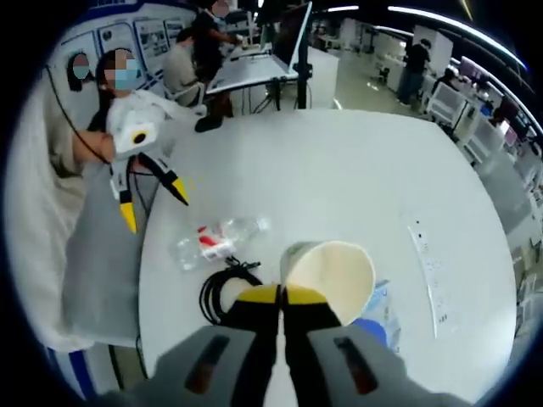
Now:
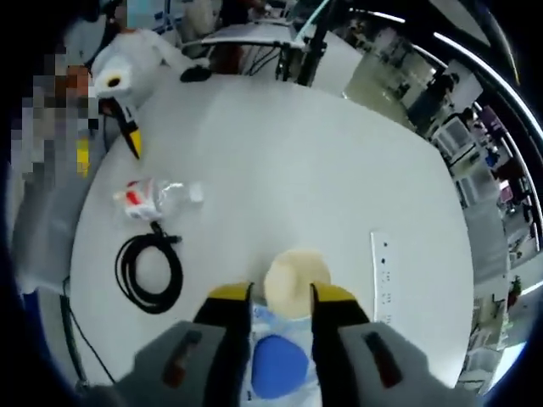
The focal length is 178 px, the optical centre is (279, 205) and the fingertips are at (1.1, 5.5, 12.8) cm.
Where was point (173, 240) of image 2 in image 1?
[251, 266]
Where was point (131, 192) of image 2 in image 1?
[204, 237]
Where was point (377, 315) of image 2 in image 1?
[429, 280]
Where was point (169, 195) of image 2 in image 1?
[237, 230]
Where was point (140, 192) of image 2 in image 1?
[214, 235]
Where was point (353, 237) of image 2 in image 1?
[390, 224]
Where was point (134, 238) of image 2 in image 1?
[212, 276]
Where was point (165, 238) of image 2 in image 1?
[246, 267]
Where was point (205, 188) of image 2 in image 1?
[263, 217]
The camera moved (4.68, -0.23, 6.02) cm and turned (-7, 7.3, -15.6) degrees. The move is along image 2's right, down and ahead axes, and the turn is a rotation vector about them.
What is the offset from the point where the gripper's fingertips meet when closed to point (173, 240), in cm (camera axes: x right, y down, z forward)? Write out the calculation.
Match in image 1: (251, 266)
Lens distortion: too large to triangulate
Depth ≈ 20.6 cm
Right of the camera ≈ -14.3 cm
Down from the camera ≈ 4.7 cm
From the fingertips = (right, down, depth) - fingertips = (-14.3, 4.7, 20.6) - (1.1, 5.5, 12.8) = (-15.4, -0.8, 7.8) cm
Would the fingertips close on that exact spot? no
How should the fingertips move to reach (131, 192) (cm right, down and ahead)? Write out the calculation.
Match in image 1: (204, 237)
Lens distortion: too large to triangulate
Depth ≈ 17.5 cm
Right of the camera ≈ -19.6 cm
Down from the camera ≈ -1.7 cm
From the fingertips = (right, down, depth) - fingertips = (-19.6, -1.7, 17.5) - (1.1, 5.5, 12.8) = (-20.7, -7.2, 4.7) cm
Would the fingertips close on that exact spot? no
